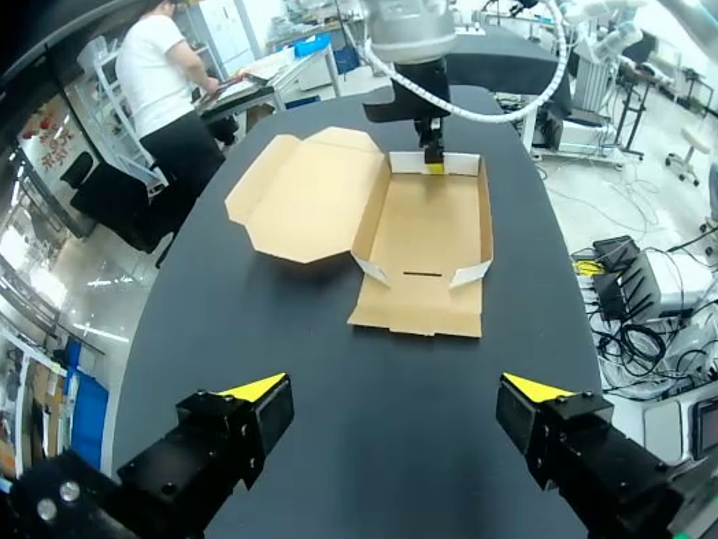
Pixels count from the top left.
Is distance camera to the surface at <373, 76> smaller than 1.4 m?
no
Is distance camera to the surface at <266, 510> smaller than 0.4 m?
yes
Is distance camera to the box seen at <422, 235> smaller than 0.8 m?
yes
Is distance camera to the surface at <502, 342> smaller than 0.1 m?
no
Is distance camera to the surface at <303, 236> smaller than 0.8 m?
yes
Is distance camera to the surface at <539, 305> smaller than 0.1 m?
no
